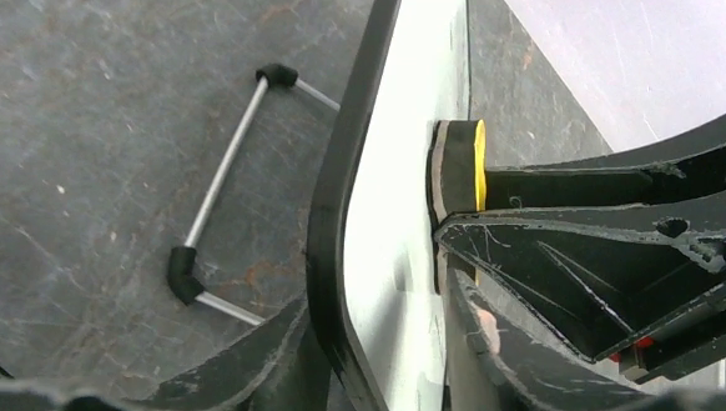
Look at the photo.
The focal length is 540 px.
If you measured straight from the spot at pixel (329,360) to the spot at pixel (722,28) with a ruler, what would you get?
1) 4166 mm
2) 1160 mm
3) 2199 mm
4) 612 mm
4
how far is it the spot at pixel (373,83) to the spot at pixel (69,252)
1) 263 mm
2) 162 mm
2
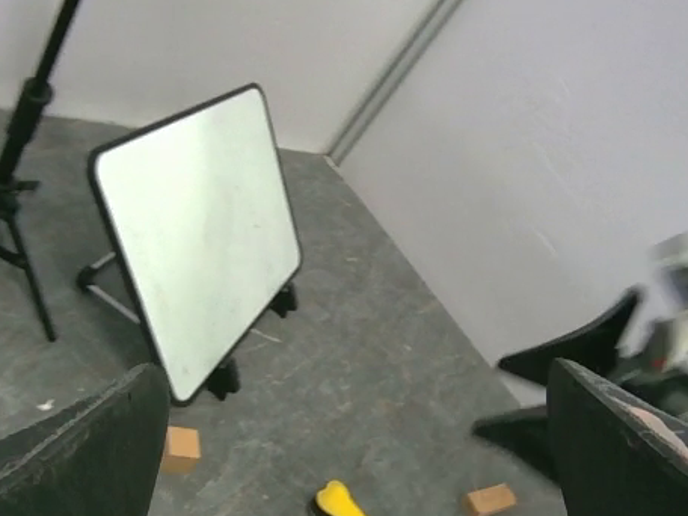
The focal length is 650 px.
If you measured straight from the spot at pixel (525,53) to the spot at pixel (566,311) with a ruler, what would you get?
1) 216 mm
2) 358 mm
2
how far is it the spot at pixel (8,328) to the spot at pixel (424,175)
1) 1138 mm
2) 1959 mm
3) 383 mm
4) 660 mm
4
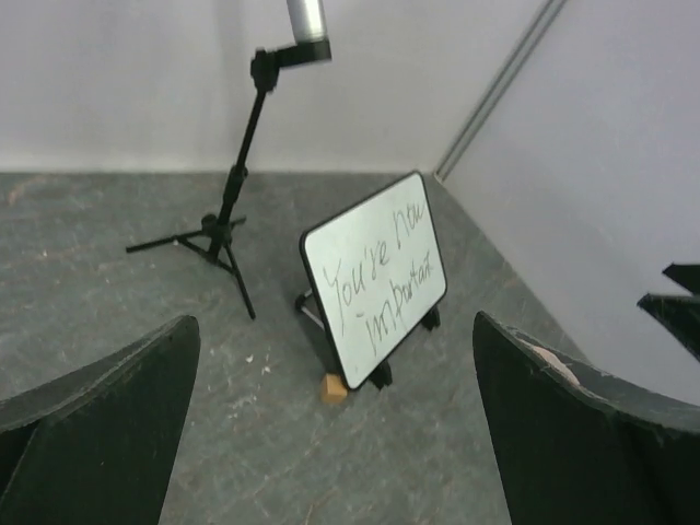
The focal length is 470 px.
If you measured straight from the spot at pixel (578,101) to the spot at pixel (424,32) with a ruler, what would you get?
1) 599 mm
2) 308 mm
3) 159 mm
2
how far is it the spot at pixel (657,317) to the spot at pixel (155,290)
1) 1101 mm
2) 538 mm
2
